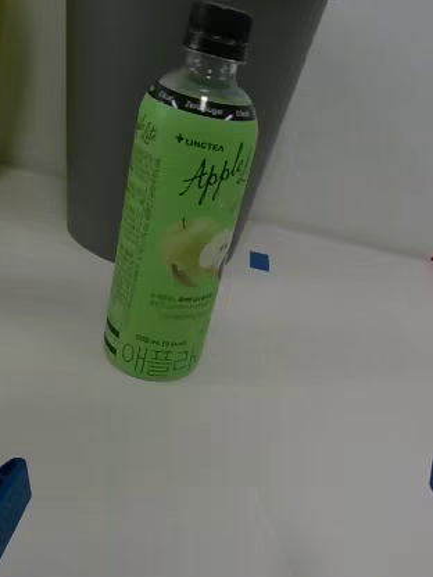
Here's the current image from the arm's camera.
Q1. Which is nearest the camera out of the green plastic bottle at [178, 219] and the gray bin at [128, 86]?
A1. the green plastic bottle

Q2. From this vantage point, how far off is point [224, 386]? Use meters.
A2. 0.34 meters

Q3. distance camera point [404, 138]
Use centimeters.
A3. 57 centimeters

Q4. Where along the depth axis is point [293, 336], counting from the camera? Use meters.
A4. 0.42 meters

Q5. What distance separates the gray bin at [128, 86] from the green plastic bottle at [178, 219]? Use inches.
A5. 6 inches

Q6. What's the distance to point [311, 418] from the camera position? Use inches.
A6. 13 inches

